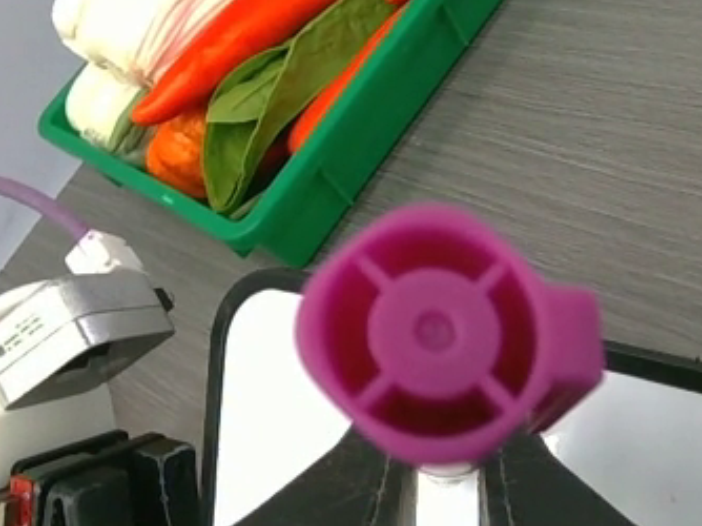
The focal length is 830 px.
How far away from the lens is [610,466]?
172 mm

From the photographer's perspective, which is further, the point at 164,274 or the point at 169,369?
the point at 164,274

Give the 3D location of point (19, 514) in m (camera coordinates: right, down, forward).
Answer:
(-0.096, 0.074, 0.250)

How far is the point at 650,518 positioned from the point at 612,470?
0.013 metres

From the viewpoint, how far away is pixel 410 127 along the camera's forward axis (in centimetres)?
50.2

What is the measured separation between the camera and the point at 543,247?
0.416 meters

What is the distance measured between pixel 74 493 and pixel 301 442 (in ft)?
0.233

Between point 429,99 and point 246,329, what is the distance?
30.1cm

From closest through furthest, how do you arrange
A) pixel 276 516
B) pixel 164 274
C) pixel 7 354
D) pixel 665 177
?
pixel 276 516 → pixel 7 354 → pixel 665 177 → pixel 164 274

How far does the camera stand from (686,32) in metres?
0.438

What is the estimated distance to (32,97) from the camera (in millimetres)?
686

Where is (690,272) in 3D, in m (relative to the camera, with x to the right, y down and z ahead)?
(0.159, 0.004, 0.368)

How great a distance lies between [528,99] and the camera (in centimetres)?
46.9

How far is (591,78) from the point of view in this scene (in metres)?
0.454

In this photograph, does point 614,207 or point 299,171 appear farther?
point 299,171

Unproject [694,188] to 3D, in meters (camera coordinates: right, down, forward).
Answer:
(0.169, -0.037, 0.388)

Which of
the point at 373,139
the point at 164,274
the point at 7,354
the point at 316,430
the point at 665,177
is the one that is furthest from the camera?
the point at 164,274

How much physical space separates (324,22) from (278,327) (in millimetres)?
287

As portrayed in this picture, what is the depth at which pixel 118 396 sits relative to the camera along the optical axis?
51.3 centimetres

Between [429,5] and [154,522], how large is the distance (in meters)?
0.310

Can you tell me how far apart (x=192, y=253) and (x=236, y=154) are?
95 millimetres

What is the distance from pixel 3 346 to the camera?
0.821ft
